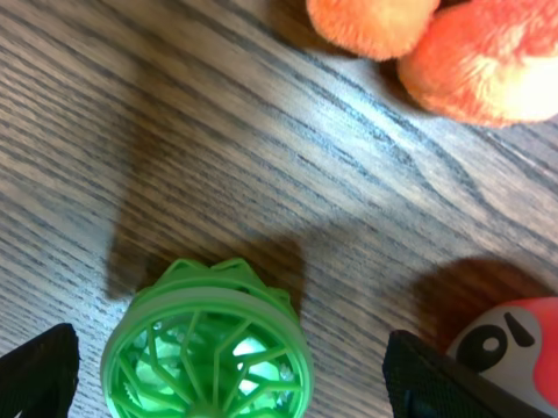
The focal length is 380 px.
- L/R of the orange toy at (486, 63) w.r.t. gripper: Right
- the orange toy at (486, 63) height off gripper centerline, wrist view: Up: 7 cm
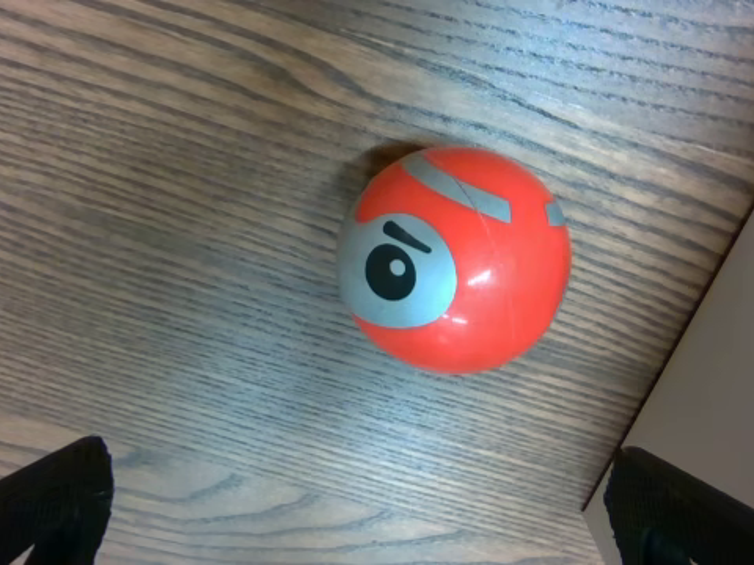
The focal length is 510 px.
- L/R of the orange toy at (453, 250) w.r.t. gripper: Right
- the orange toy at (453, 250) height off gripper centerline, wrist view: Up: 3 cm
